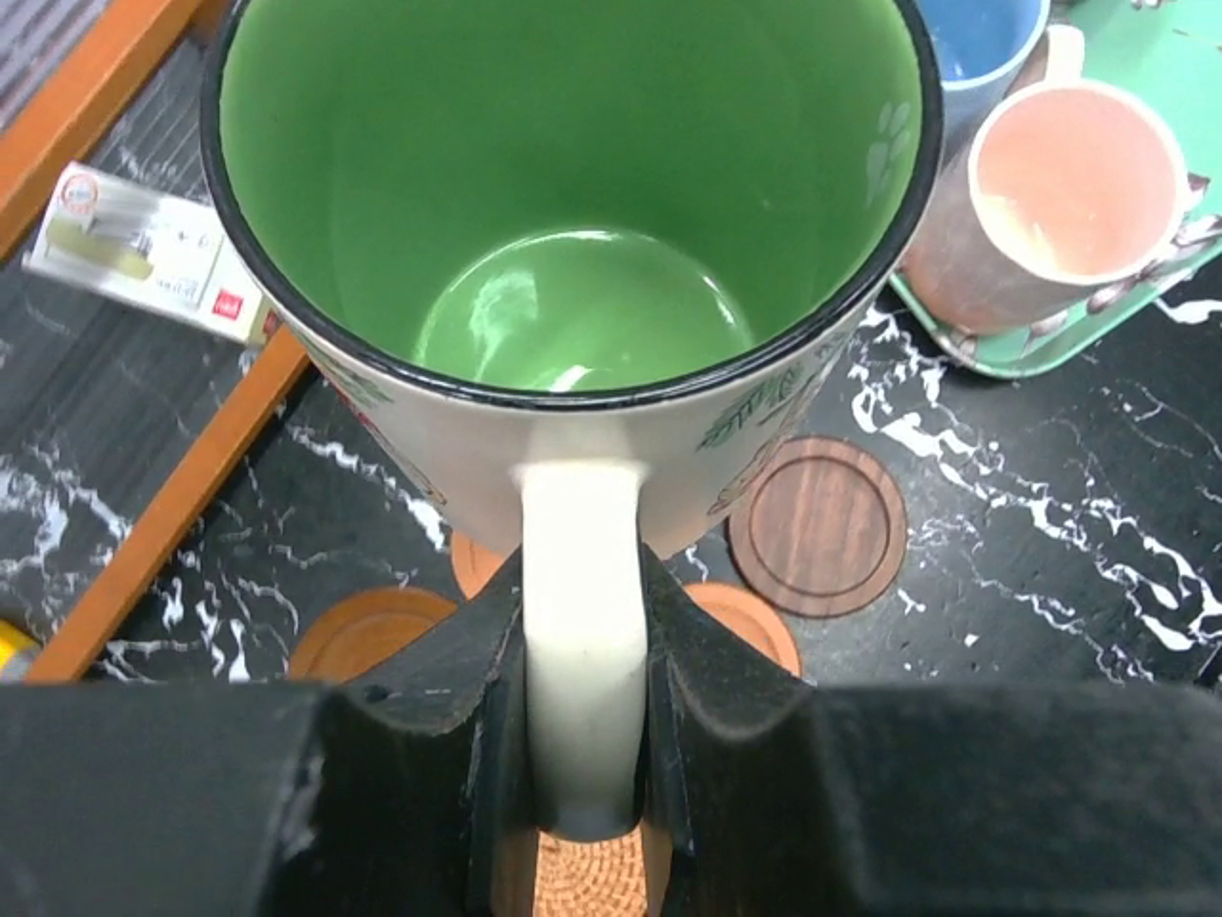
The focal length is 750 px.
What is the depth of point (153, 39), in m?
0.246
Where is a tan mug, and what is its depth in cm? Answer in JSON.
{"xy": [1062, 199], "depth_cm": 34.4}
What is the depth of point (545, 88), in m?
0.155
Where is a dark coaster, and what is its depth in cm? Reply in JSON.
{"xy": [821, 526], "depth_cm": 37.1}
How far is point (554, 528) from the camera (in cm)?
10.1
